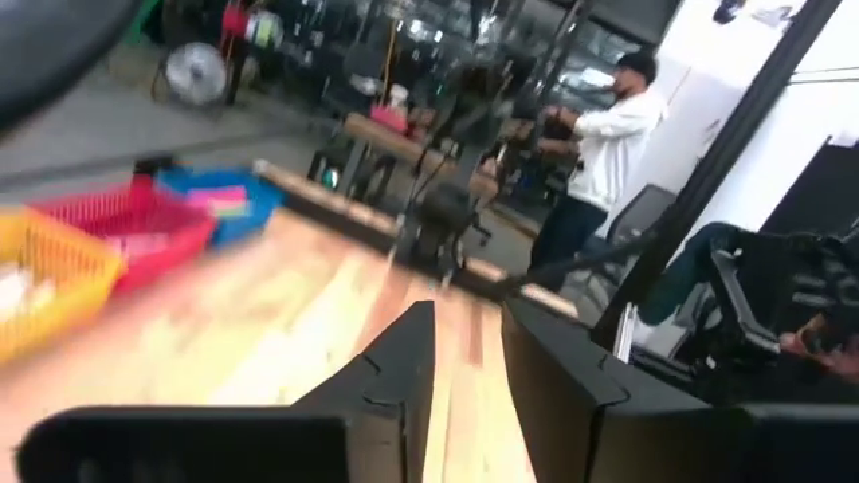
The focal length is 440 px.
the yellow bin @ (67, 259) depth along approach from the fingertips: 26.4 cm.
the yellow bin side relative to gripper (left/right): Left.
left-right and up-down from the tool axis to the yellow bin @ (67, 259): Left by 34.1 cm / down by 8.9 cm.
